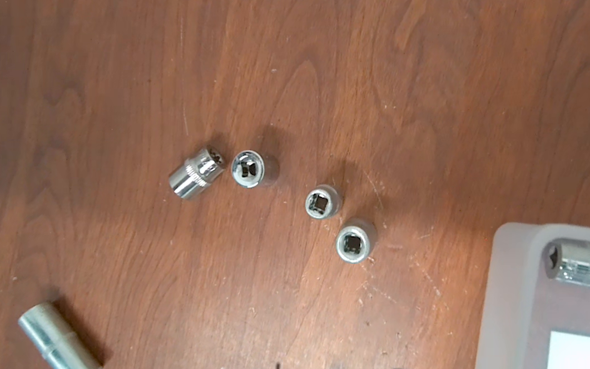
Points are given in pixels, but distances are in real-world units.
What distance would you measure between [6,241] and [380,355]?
21.8cm

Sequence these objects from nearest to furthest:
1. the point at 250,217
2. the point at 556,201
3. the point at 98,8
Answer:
the point at 556,201, the point at 250,217, the point at 98,8

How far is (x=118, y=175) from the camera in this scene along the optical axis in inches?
8.57

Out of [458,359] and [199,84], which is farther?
[199,84]

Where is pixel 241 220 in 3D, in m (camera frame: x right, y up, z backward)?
(-0.026, -0.017, -0.200)

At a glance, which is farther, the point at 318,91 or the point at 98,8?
the point at 98,8

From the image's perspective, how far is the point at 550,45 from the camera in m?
0.16

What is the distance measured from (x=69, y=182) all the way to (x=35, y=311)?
67mm

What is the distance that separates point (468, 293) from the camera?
169 mm

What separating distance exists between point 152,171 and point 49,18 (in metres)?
0.10

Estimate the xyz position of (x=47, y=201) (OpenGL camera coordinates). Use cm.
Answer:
(-13.6, -0.9, -23.0)

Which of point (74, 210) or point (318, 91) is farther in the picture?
point (74, 210)

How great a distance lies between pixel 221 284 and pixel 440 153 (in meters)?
0.13

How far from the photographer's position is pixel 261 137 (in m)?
0.20

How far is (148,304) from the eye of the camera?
0.21m

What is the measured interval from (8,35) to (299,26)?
17.2 centimetres

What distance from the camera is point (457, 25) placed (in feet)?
0.56

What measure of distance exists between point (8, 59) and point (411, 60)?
0.23 metres

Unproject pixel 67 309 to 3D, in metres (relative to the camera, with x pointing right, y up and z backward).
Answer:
(-0.127, -0.066, -0.232)

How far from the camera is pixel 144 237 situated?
0.21m

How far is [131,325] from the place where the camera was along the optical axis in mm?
218

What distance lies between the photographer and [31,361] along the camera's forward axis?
23.8 cm

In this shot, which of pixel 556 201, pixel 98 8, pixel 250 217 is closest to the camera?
pixel 556 201
